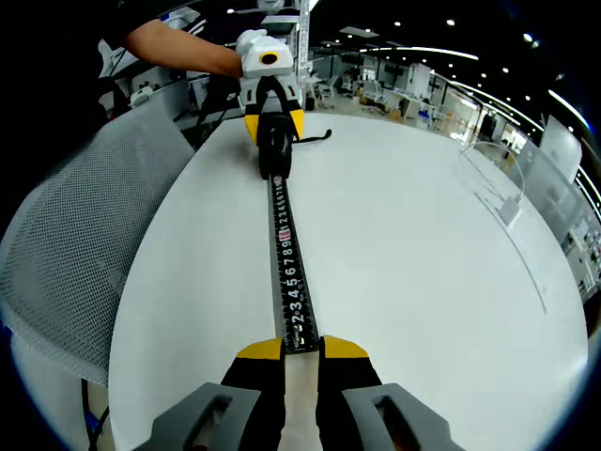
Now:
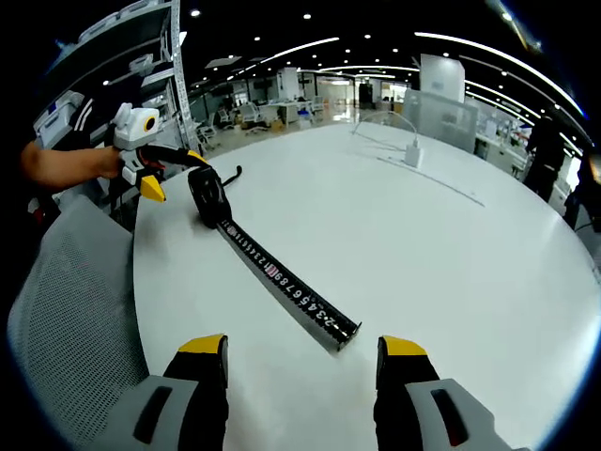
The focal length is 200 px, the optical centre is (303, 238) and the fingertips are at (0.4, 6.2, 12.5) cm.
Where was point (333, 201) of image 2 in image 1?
[404, 212]
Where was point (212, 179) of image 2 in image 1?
[281, 129]
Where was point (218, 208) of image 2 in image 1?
[278, 159]
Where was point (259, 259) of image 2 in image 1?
[281, 218]
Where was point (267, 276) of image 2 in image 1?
[276, 238]
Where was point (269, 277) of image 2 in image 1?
[277, 240]
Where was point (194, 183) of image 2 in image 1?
[262, 125]
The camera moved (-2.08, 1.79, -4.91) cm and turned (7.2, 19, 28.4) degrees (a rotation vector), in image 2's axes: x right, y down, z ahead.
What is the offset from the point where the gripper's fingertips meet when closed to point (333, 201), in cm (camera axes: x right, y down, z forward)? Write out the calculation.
Match in image 1: (404, 212)
Lens distortion: too large to triangulate
Estimated depth ≈ 31.1 cm
Right of the camera ≈ 4.9 cm
Down from the camera ≈ -5.9 cm
From the fingertips = (right, down, depth) - fingertips = (4.9, -5.9, 31.1) - (0.4, 6.2, 12.5) = (4.5, -12.1, 18.6) cm
Would closing now pinch that exact spot? no
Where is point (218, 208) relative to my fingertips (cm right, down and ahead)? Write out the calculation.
Match in image 1: (278, 159)
Lens distortion: too large to triangulate
Estimated depth ≈ 27.1 cm
Right of the camera ≈ -12.4 cm
Down from the camera ≈ -4.5 cm
From the fingertips = (right, down, depth) - fingertips = (-12.4, -4.5, 27.1) - (0.4, 6.2, 12.5) = (-12.8, -10.7, 14.6) cm
Would closing now pinch that exact spot? no
